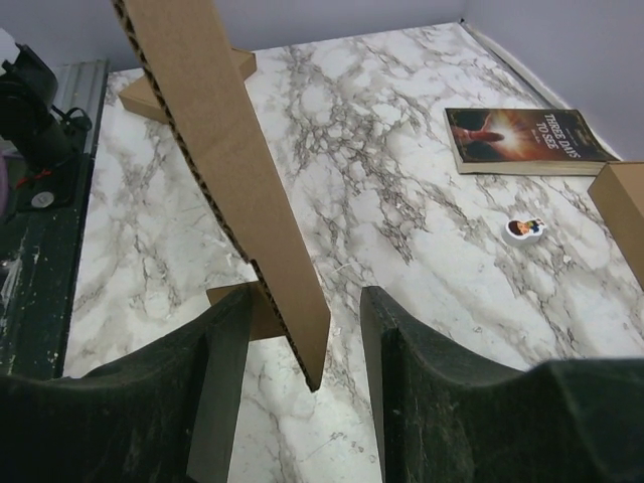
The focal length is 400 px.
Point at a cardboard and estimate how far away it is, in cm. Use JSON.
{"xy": [616, 191], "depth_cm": 46.7}
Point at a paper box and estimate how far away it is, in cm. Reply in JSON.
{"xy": [137, 98], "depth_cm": 63.2}
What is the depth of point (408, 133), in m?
0.603
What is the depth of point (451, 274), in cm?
44.8
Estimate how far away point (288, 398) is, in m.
0.369
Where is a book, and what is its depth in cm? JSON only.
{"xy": [495, 141], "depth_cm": 56.8}
